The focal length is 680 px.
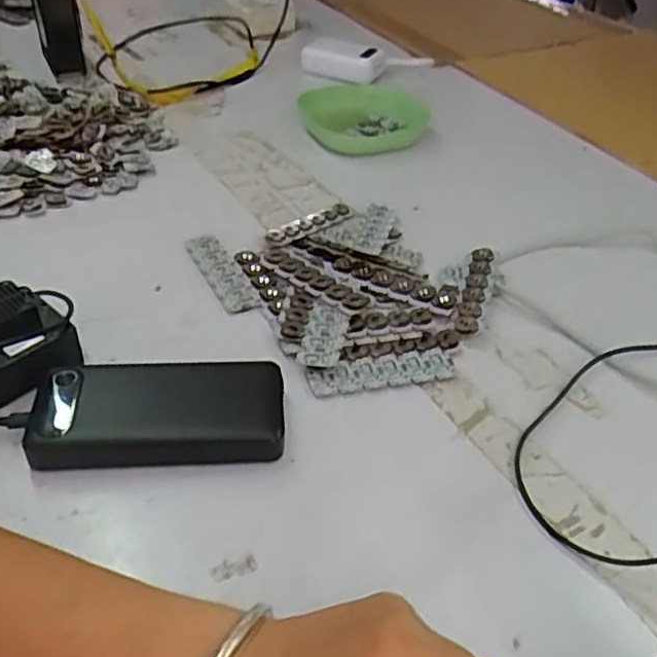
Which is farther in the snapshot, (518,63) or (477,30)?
(477,30)

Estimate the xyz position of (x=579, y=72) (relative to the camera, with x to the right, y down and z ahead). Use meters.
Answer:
(0.420, -0.429, 1.144)

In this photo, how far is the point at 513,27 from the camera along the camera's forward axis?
1551 millimetres

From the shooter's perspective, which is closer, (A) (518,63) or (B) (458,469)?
(B) (458,469)

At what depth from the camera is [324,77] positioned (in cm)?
94.1

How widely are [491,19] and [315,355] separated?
1.324 m

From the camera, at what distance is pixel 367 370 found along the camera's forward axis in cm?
49.8

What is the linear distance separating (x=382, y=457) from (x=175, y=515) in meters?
0.133

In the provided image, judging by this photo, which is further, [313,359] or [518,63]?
[518,63]

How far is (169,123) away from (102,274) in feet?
1.013

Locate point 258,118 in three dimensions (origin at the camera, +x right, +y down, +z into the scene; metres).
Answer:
(-0.084, -0.252, 0.820)

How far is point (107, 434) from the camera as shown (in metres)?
0.414

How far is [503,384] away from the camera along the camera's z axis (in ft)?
1.652

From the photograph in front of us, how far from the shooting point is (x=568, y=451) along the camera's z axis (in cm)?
45.7

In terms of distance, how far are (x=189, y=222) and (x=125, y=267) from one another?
8.6 centimetres

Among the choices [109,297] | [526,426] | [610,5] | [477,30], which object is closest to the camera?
[526,426]

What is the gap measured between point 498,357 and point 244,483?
0.735ft

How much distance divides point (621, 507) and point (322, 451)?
0.191 metres

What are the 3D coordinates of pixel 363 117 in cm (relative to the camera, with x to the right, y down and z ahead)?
(4.2, -25.5, 82.6)

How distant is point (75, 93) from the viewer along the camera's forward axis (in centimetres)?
82.5

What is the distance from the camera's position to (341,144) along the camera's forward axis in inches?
31.09

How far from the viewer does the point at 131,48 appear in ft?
3.212

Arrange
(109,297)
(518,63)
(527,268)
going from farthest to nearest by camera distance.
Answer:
(518,63)
(527,268)
(109,297)
